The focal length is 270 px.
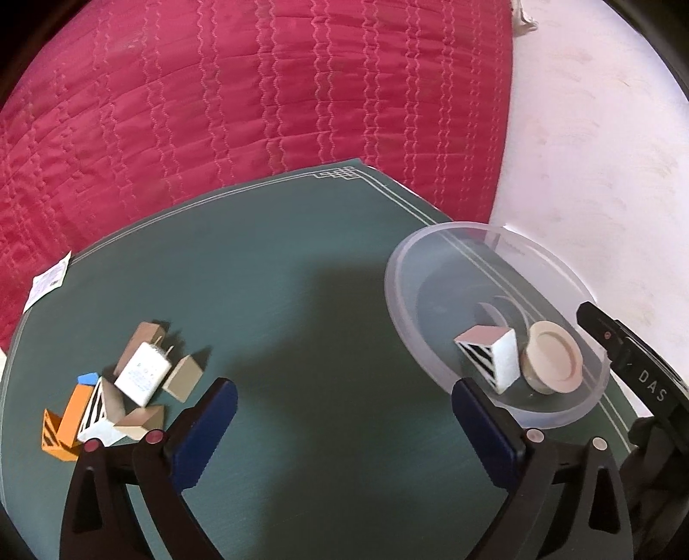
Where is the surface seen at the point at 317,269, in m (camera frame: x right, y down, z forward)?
(-0.029, -0.033, 0.259)

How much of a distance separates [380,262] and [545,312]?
0.604ft

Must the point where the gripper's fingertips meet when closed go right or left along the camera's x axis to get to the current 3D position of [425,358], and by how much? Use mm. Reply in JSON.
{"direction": "right", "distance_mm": 47}

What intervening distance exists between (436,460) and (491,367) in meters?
0.075

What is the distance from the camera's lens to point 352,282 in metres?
0.246

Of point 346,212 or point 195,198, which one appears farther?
point 195,198

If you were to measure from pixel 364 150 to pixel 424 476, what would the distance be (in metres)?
0.552

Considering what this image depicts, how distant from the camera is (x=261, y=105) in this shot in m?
0.353

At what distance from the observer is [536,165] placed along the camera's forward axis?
22.04 inches

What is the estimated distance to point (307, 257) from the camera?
0.895 ft

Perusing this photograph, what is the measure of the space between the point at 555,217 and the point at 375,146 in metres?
0.564

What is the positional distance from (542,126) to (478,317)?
28.54 inches

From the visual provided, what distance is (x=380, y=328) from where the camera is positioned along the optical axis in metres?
0.209

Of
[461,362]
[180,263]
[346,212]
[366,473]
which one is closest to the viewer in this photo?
[366,473]

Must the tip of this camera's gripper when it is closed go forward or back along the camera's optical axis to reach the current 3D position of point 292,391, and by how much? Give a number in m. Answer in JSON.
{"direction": "forward", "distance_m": 0.041}

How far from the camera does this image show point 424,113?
46.7 centimetres

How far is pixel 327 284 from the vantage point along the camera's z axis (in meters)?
0.243

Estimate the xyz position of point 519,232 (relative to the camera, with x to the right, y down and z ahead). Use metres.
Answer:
(0.568, -0.231, 0.721)

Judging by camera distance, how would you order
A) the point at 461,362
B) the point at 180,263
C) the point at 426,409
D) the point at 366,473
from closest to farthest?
the point at 366,473, the point at 426,409, the point at 461,362, the point at 180,263

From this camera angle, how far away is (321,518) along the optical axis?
11.4 centimetres

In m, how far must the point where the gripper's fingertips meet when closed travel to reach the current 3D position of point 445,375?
0.059

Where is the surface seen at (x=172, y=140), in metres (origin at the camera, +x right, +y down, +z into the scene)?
(-0.301, -0.281, 0.323)

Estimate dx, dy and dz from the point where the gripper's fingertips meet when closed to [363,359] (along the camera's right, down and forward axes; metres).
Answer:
(0.013, 0.006, 0.059)

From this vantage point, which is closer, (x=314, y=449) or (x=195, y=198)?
(x=314, y=449)

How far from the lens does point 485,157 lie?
60.5 centimetres

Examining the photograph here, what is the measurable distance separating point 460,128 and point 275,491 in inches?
29.54
